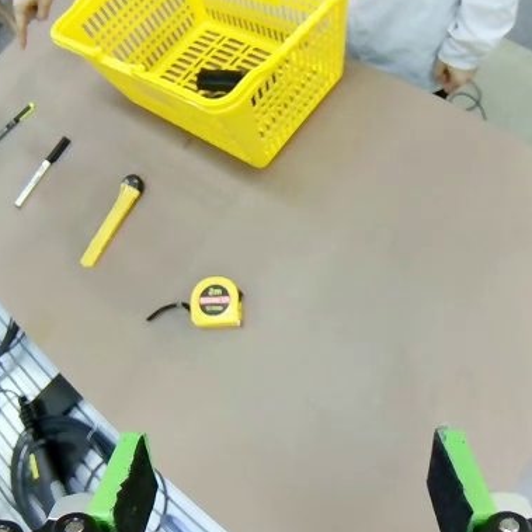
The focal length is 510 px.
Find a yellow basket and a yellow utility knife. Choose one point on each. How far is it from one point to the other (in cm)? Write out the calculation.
Yellow basket: at (181, 7), depth ≈ 71.8 cm
Yellow utility knife: at (132, 184), depth ≈ 67.7 cm
Gap in the image plane ≈ 30.5 cm
Depth gap = 71.8 - 67.7 = 4.1 cm
Total distance = √(gap in the image plane² + depth gap²) = √(30.5² + 4.1²) = 30.8 cm
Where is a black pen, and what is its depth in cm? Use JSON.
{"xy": [25, 112], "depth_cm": 80.7}
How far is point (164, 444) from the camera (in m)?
0.570
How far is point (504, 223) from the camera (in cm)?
56.8
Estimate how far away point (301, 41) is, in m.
0.499
